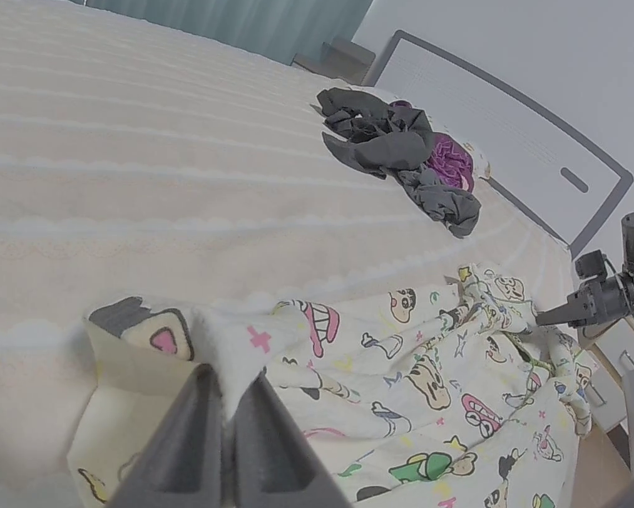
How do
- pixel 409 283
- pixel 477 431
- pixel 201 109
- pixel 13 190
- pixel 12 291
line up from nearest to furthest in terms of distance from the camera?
pixel 12 291, pixel 13 190, pixel 477 431, pixel 409 283, pixel 201 109

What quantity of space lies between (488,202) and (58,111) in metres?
1.206

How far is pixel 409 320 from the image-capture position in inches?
11.06

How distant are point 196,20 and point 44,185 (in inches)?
56.71

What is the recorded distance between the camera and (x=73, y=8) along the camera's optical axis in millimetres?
570

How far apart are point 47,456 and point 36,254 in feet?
0.380

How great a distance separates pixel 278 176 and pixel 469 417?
1.024ft

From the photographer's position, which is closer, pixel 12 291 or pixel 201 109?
pixel 12 291

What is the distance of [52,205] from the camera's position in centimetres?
17.3

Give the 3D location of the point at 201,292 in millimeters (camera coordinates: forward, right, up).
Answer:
(206, -74, -27)

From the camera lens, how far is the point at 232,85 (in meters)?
0.622

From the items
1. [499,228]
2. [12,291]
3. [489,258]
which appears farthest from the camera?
[499,228]

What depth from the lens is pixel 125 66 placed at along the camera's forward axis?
1.364ft

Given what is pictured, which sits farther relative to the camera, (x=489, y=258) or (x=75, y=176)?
(x=489, y=258)

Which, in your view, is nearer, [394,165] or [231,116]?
[231,116]

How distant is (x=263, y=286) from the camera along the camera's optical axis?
242 millimetres

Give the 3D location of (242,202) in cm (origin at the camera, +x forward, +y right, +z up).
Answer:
(30.6, -7.1, 4.9)

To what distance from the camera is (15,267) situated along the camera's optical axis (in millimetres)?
132

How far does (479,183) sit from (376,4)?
1.395 metres

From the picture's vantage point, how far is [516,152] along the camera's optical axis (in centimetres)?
146.8

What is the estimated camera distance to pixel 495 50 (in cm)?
141.4

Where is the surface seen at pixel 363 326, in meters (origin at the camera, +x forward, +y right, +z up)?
(0.237, 0.033, -0.051)

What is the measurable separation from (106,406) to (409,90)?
199.2 centimetres
